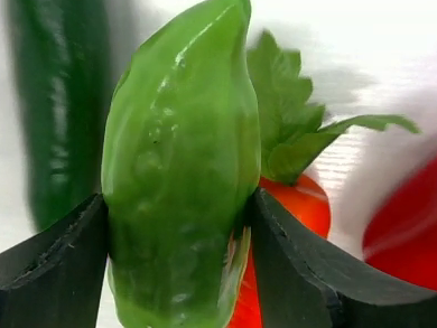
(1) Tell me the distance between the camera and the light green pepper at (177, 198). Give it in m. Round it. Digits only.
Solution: 0.12
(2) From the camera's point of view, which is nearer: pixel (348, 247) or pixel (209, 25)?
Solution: pixel (209, 25)
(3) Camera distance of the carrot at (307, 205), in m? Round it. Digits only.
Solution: 0.19
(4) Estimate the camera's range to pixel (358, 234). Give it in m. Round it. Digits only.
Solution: 0.23
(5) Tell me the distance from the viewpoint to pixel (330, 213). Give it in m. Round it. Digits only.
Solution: 0.21
